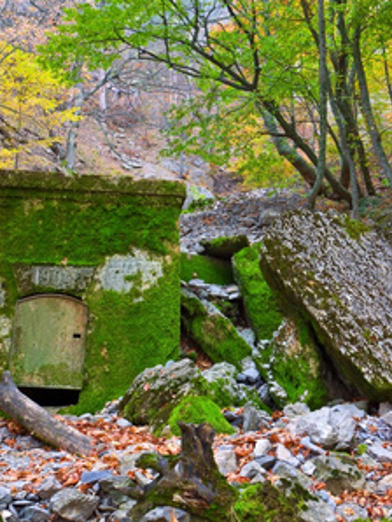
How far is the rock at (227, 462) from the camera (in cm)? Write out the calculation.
Edge pixels: (222, 445), (230, 474)
Real size ≈ 18.2 cm
Apparent size = √((230 − 222)² + (474 − 445)²) = 30 px
Focal length ≈ 520 px
Distance from the camera = focal length × real size ÷ apparent size = 520 × 18.2 ÷ 30 = 315.5 cm
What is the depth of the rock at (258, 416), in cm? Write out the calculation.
Edge pixels: (242, 419), (271, 419)
Real size ≈ 23.7 cm
Apparent size = 271 − 242 = 29 px
Distance from the camera = focal length × real size ÷ apparent size = 520 × 23.7 ÷ 29 = 425.0 cm
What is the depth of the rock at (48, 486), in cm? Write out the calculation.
Edge pixels: (39, 496), (58, 481)
Real size ≈ 13.7 cm
Apparent size = √((58 − 39)² + (496 − 481)²) = 24 px
Distance from the camera = focal length × real size ÷ apparent size = 520 × 13.7 ÷ 24 = 296.8 cm
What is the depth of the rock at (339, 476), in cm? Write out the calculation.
Edge pixels: (313, 473), (364, 473)
Real size ≈ 30.5 cm
Apparent size = 364 − 313 = 51 px
Distance from the camera = focal length × real size ÷ apparent size = 520 × 30.5 ÷ 51 = 311.0 cm
